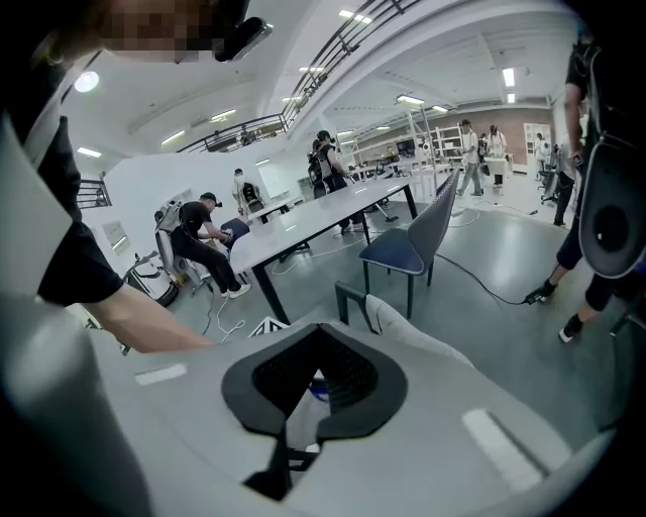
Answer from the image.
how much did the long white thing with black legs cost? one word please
unknown
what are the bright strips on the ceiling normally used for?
lighting up the room
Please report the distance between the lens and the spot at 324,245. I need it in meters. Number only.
2.04
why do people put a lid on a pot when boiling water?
the lid traps heat so the water boils faster.
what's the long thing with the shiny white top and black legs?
a white table
